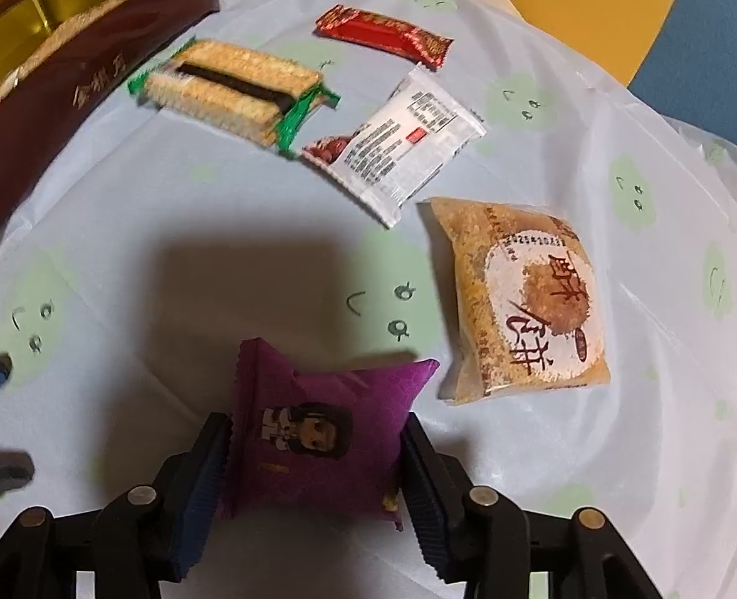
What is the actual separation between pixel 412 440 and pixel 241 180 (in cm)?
12.3

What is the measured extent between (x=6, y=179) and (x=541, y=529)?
0.252m

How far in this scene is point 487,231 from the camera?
0.139 meters

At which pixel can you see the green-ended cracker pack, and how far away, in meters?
(232, 88), 0.150 meters

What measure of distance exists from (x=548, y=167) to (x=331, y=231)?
0.415 feet

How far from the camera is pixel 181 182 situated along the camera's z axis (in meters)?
0.149

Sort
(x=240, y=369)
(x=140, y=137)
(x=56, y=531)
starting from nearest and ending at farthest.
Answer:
(x=56, y=531), (x=240, y=369), (x=140, y=137)

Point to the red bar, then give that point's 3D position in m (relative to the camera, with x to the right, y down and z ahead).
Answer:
(383,34), at (0.015, -0.157, 0.191)

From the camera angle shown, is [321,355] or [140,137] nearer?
[321,355]

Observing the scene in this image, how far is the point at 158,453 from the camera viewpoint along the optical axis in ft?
0.354

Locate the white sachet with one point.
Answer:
[395, 144]

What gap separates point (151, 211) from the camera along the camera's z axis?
0.465 feet

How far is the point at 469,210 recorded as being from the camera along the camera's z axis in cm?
14.2

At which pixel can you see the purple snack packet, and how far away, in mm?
(320, 439), 93 mm

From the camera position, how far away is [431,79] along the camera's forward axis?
0.177 metres

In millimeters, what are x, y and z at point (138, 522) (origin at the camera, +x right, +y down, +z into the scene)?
(-45, 45, 58)

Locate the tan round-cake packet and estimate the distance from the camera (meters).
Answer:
(521, 301), 0.128 meters

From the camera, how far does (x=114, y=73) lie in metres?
0.160

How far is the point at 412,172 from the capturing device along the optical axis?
0.155 m

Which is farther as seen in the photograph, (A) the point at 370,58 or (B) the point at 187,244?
(A) the point at 370,58

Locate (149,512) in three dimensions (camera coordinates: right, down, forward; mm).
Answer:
(-44, 44, 61)
